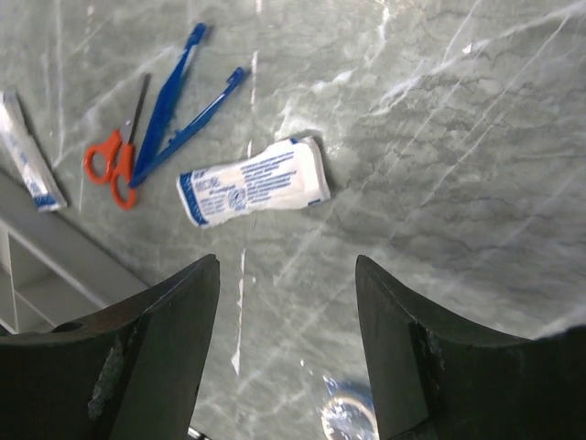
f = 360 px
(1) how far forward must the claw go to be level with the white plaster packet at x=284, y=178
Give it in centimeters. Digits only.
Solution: 3.7
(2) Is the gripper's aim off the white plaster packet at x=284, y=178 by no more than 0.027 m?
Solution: yes
